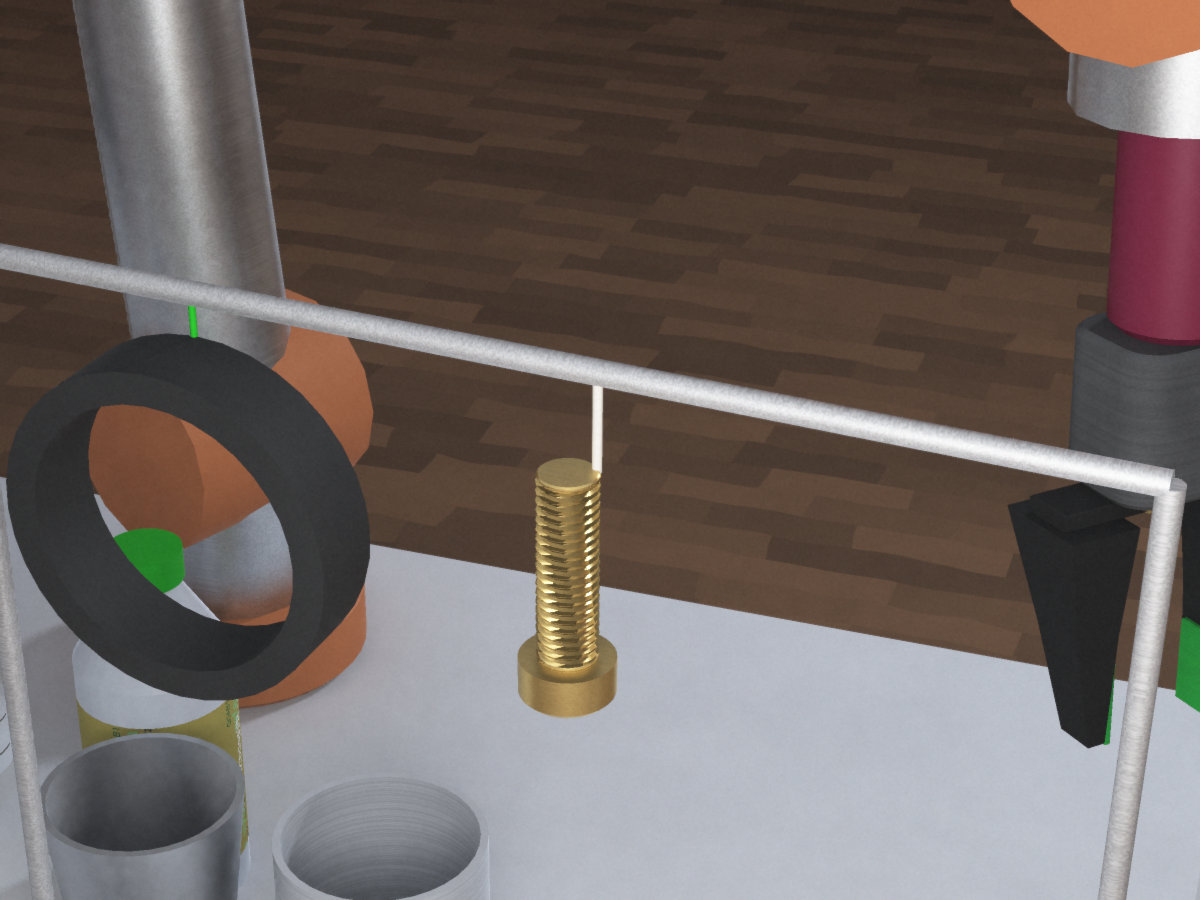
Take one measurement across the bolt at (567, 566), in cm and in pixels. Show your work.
Physical size ≈ 6.5 cm
Edges: (567, 458), (567, 717)
Size in pixels = 717 - 458 = 259 px
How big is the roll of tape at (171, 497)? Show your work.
Physical size ≈ 9.1 cm
Edges: (59, 385), (318, 644)
Size in pixels = √((318 - 59)² + (644 - 385)²) = 366 px
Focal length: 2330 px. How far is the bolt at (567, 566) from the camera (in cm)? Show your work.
Distance from the camera = focal length × physical size / size in pixels = 2330 × 6.5 / 259 = 58.5 cm
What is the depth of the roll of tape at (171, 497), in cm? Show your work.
Distance from the camera = focal length × physical size / size in pixels = 2330 × 9.1 / 366 = 57.9 cm
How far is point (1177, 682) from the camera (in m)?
0.777
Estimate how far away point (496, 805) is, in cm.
101.5
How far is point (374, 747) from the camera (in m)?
1.052
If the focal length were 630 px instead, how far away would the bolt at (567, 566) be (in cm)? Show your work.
Distance from the camera = focal length × physical size / size in pixels = 630 × 6.5 / 259 = 15.8 cm
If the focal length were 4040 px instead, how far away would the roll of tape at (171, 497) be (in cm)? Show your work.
Distance from the camera = focal length × physical size / size in pixels = 4040 × 9.1 / 366 = 100.4 cm
